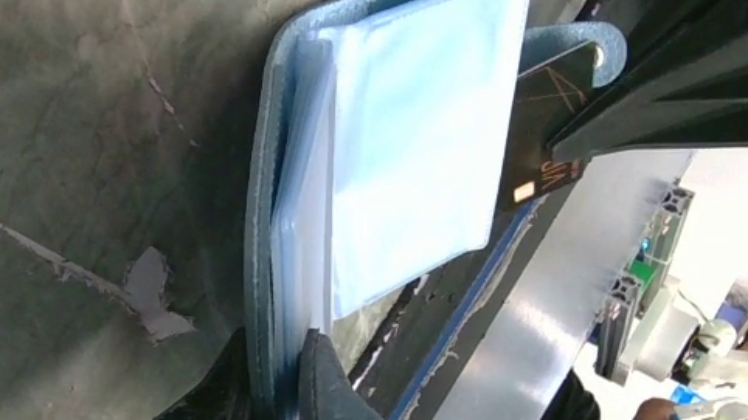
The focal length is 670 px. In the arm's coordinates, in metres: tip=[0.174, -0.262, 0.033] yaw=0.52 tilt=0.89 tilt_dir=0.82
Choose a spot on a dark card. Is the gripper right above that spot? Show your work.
Dark card: at (547, 123)
Spot straight below the gripper: (202, 291)
Offset right in the image: about 0.146 m
Offset up in the image: about -0.001 m
Image right, in the arm's axes = (cos(yaw), sin(yaw)) = (cos(0.52), sin(0.52)) = (0.868, 0.497)
Image up, in the arm's axes = (-sin(yaw), cos(yaw)) = (-0.497, 0.868)
Move = offset right * image right + offset up * image up = 0.146 * (0.868, 0.497) + (-0.001) * (-0.497, 0.868) = (0.127, 0.072) m
Target = tip + move = (0.174, -0.262) + (0.127, 0.072) = (0.301, -0.190) m
Distance to move = sqrt(0.127^2 + 0.072^2) = 0.146 m
Lined up (within 0.02 m)? 0.146 >= 0.02, so no
